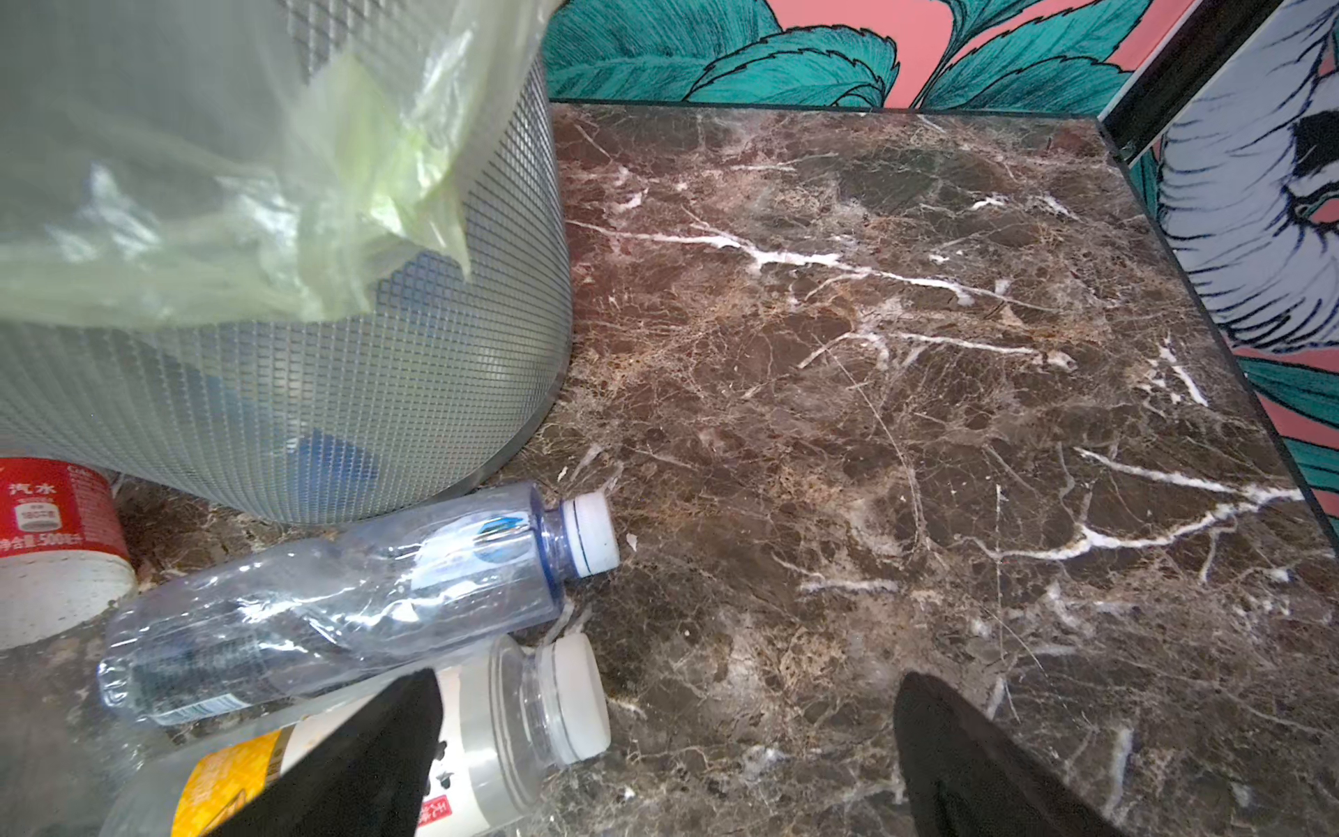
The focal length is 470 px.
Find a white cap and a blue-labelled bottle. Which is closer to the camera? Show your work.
White cap: at (588, 521), depth ~ 19.1 cm
Blue-labelled bottle: at (314, 614), depth ~ 16.8 cm
Compare the depths: 16.8 < 19.1
Closer to the camera: blue-labelled bottle
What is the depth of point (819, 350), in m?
0.282
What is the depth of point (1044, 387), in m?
0.275
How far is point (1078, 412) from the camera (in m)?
0.269
